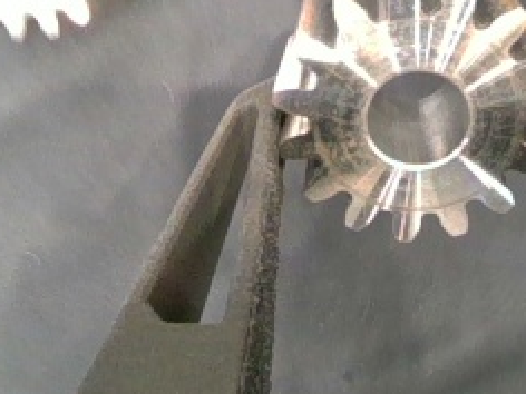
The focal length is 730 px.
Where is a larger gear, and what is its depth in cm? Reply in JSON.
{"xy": [420, 56], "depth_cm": 9.9}
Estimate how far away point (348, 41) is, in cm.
9.9
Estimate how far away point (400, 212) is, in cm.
11.3
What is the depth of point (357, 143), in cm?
10.5
